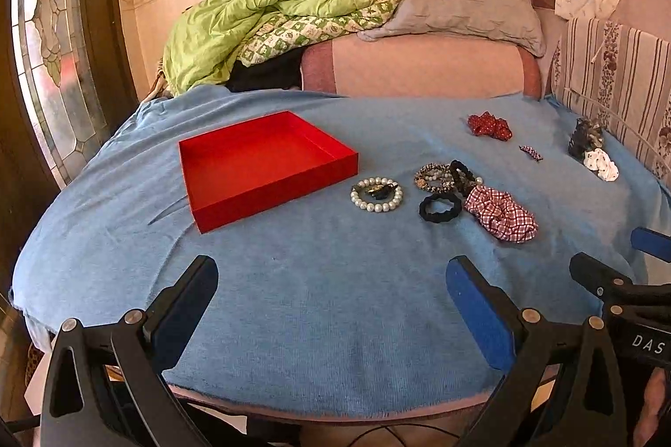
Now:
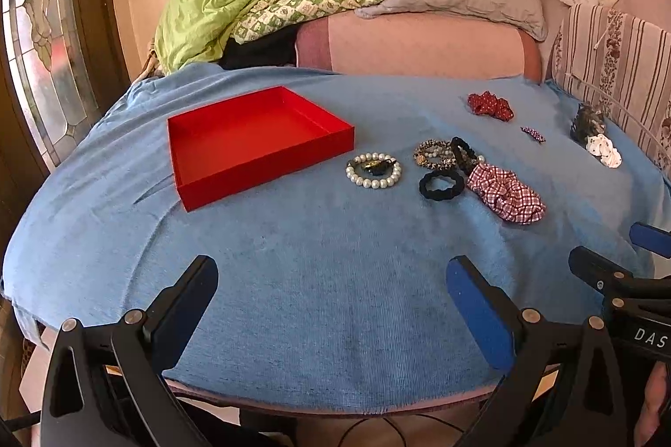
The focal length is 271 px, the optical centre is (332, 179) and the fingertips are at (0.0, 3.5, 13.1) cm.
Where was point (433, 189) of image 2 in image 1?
[432, 212]
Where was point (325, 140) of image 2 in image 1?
[330, 165]
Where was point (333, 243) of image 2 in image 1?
[340, 264]
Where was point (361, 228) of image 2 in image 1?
[366, 250]
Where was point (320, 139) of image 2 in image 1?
[326, 165]
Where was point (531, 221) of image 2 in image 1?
[525, 240]
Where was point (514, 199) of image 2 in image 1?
[508, 219]
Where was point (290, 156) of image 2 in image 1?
[298, 182]
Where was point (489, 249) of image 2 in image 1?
[485, 268]
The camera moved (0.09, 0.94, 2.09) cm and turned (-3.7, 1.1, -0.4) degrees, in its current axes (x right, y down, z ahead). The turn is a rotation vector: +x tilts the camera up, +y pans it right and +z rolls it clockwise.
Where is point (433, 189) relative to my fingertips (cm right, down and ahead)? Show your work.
Match in image 1: (432, 212)
Lens distortion: small
Corrected for the turn = (432, 212) rotated by (3.7, -1.1, 0.4) degrees = (425, 195)
Parallax in x = 425 - 433 = -8 px, too small to triangulate
Estimated depth ~ 29.4 cm
Right of the camera ~ 11.5 cm
Down from the camera ~ 1.2 cm
From the fingertips = (right, down, depth) - fingertips = (11.5, 1.2, 29.4) - (0.0, 3.5, 13.1) = (11.5, -2.3, 16.3) cm
Would the fingertips close on that exact spot? no
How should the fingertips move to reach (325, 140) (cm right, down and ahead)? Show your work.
Match in image 1: (330, 165)
Lens distortion: small
Corrected for the turn = (330, 165) rotated by (3.7, -1.1, 0.4) degrees = (325, 147)
Parallax in y = 147 - 140 = 7 px, too small to triangulate
Estimated depth ~ 34.0 cm
Right of the camera ~ -1.0 cm
Down from the camera ~ -5.0 cm
From the fingertips = (right, down, depth) - fingertips = (-1.0, -5.0, 34.0) - (0.0, 3.5, 13.1) = (-1.0, -8.5, 20.9) cm
Would the fingertips close on that exact spot? no
